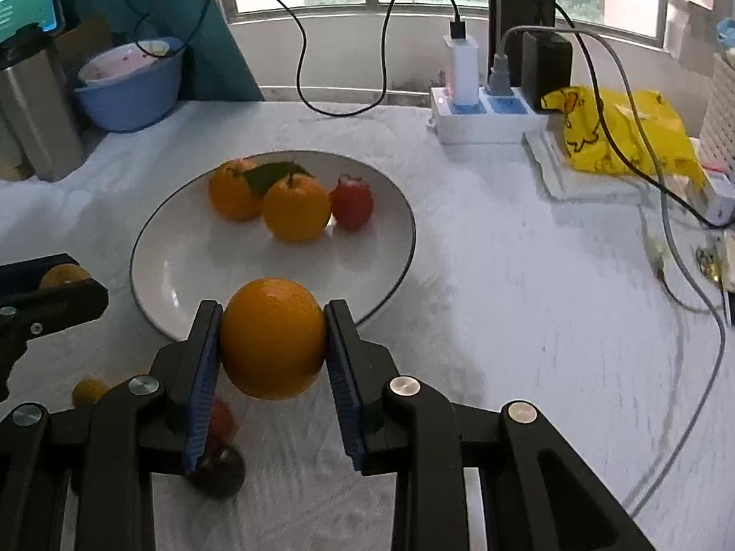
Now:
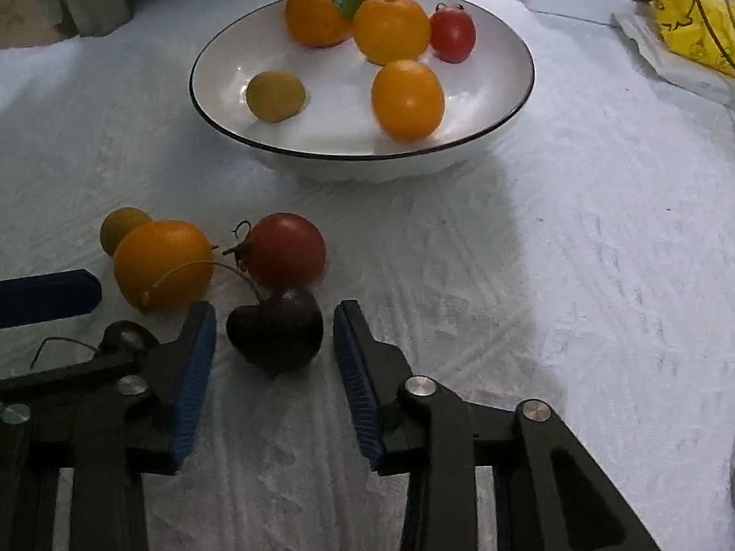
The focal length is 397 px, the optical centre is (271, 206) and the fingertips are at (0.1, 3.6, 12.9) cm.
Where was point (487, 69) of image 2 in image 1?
[381, 237]
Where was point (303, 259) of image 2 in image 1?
[220, 426]
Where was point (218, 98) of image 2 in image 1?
[153, 285]
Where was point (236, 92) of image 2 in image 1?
[168, 276]
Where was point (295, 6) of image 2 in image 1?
[216, 185]
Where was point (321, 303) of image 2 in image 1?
[240, 452]
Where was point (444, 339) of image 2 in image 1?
[321, 481]
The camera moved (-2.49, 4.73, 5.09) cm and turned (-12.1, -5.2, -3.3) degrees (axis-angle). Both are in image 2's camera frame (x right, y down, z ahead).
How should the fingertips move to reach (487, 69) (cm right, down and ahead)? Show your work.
Match in image 1: (381, 237)
Lens distortion: too large to triangulate
Estimated depth ≈ 17.9 cm
Right of the camera ≈ 11.5 cm
Down from the camera ≈ -7.2 cm
From the fingertips = (right, down, depth) - fingertips = (11.5, -7.2, 17.9) - (0.1, 3.6, 12.9) = (11.4, -10.8, 5.0) cm
Between the fingers? no
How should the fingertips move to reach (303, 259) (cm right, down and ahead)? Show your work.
Match in image 1: (220, 426)
Lens distortion: too large to triangulate
Estimated depth ≈ 12.6 cm
Right of the camera = (x - centre x) * depth / focal length = (303 - 271) * 12.6 / 397 = 1.0 cm
Down from the camera = (y - centre y) * depth / focal length = (259 - 206) * 12.6 / 397 = 1.7 cm
From the fingertips = (right, down, depth) - fingertips = (1.0, 1.7, 12.6) - (0.1, 3.6, 12.9) = (0.9, -1.9, -0.3) cm
Between the fingers? no
